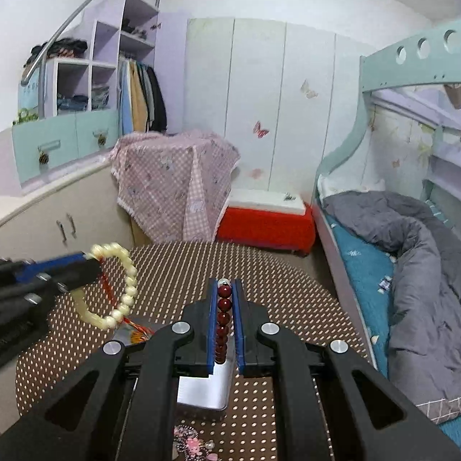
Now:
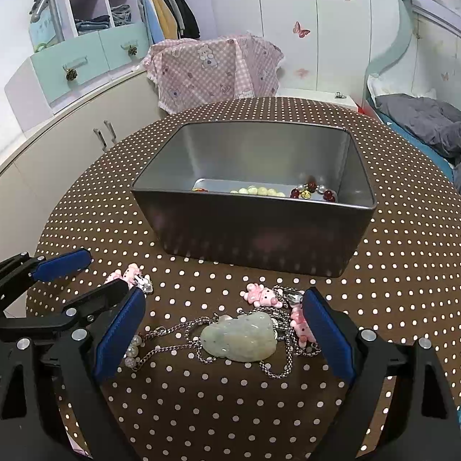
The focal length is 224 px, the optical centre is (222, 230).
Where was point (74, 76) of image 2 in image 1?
[46, 161]
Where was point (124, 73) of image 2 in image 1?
[92, 162]
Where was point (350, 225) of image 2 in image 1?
[211, 413]
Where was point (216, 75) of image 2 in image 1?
[172, 182]
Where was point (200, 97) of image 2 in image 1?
[155, 200]
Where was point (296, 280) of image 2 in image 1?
[193, 422]
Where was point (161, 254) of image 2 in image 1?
hidden
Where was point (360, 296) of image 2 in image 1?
[233, 434]
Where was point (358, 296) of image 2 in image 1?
[232, 434]
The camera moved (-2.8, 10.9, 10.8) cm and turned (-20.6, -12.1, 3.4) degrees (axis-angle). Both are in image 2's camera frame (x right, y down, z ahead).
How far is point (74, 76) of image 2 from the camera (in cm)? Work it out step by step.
Same point in image 1: (46, 161)
Lens distortion: too large to triangulate
Depth by eye ≈ 56.5 cm
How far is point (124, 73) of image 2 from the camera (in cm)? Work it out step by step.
Same point in image 1: (92, 162)
Lens distortion: too large to triangulate
Depth by eye ≈ 83.8 cm
